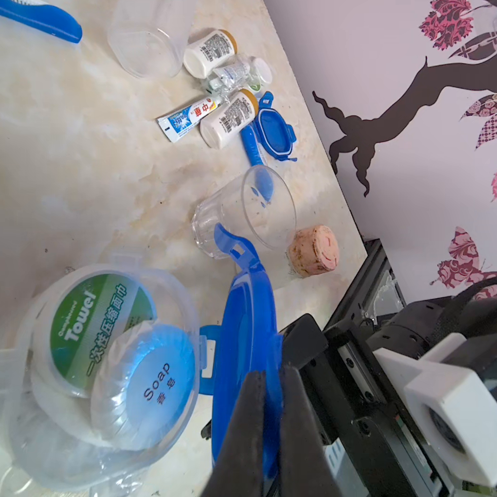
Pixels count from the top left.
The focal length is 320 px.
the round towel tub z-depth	12.3 cm
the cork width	5.7 cm
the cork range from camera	32.3 cm
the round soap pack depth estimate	12.7 cm
